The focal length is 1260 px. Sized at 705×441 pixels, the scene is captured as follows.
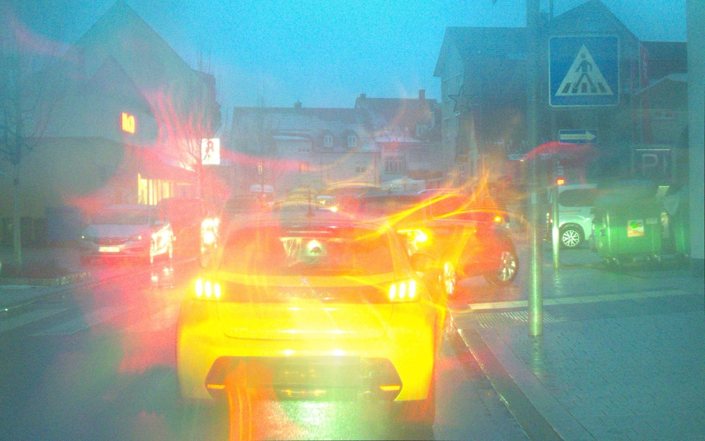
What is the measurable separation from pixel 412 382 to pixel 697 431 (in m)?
1.98

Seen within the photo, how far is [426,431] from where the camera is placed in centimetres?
775

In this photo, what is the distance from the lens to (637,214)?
24.3 metres

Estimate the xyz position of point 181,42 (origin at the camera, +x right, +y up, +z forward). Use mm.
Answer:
(-10337, 10563, 76957)

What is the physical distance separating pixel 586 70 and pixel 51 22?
13.7 m

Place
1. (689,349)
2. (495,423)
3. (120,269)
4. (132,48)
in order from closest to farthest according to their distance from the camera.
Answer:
(495,423), (689,349), (120,269), (132,48)

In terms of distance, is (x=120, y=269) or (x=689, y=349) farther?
(x=120, y=269)

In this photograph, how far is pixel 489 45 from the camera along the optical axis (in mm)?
13371

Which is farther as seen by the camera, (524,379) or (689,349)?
(689,349)

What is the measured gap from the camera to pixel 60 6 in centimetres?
2427

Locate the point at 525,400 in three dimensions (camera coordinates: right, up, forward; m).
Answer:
(1.34, -1.40, 9.66)

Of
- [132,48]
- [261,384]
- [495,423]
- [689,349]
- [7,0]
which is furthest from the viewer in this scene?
[132,48]

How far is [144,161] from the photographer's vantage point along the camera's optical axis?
4788cm

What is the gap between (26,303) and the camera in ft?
64.0

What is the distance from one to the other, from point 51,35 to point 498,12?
42.6 ft

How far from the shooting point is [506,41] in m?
13.4

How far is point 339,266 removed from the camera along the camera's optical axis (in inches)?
301

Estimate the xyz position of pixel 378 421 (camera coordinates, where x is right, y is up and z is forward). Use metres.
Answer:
(0.17, -1.24, 7.62)

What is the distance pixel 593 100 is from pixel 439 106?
5.34 ft

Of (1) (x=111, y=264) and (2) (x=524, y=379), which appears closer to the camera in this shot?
(2) (x=524, y=379)

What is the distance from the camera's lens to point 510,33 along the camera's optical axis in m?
13.3

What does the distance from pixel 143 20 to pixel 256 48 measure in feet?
232

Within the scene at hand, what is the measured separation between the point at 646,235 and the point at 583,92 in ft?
37.9
